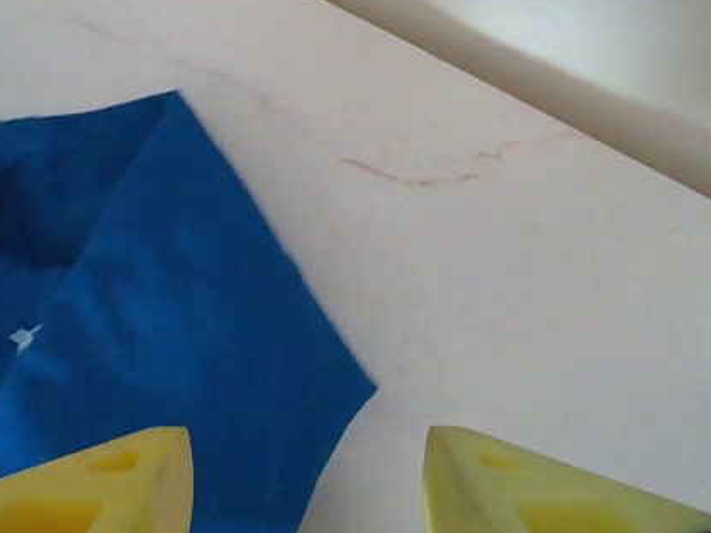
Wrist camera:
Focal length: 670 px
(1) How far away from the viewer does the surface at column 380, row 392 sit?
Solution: 0.26 metres.
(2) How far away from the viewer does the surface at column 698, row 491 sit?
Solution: 0.27 metres.
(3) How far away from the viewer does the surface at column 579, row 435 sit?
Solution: 0.27 metres.
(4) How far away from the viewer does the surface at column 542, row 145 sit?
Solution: 0.30 metres.
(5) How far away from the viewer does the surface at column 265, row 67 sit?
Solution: 0.29 metres.
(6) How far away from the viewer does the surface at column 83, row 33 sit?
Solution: 0.29 metres.
